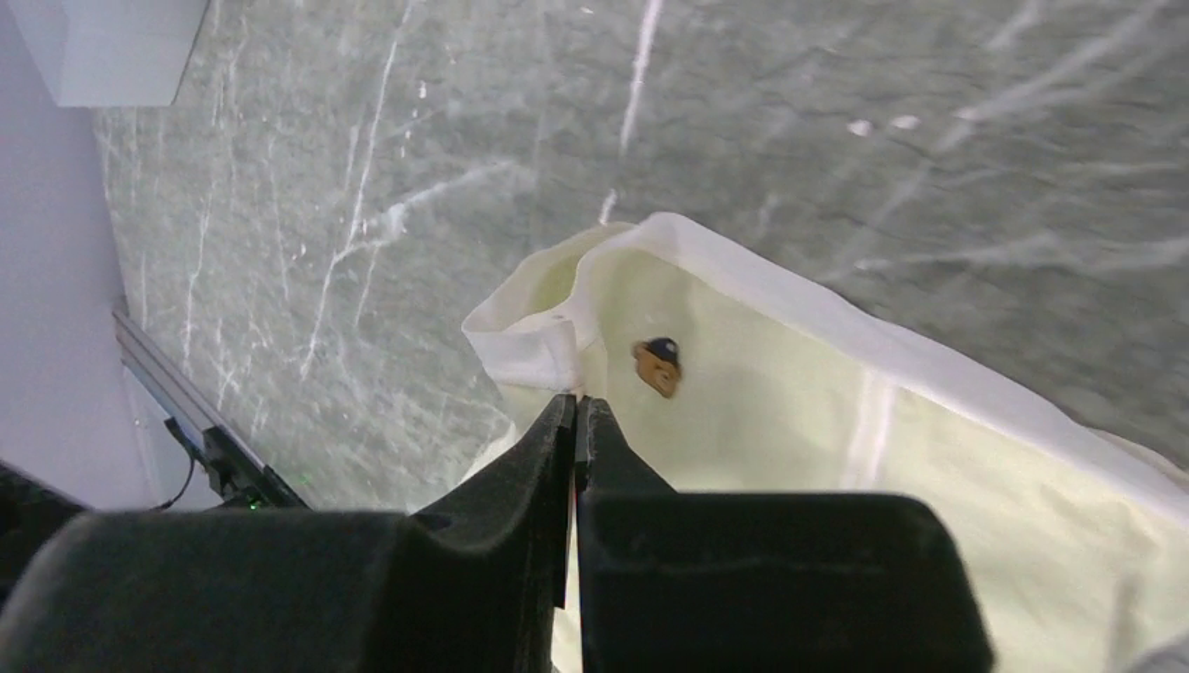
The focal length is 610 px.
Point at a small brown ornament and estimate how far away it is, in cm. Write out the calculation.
Position in the image: (658, 368)
Endpoints: (653, 338), (662, 395)
Apparent size = √((662 - 653)² + (395 - 338)²) = 58 px
Actual size ≈ 2.0 cm
Depth = focal length · actual size / apparent size = 610 · 2.0 / 58 = 21.0 cm
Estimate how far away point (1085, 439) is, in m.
0.144
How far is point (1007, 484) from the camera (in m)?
0.155
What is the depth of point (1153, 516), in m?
0.138
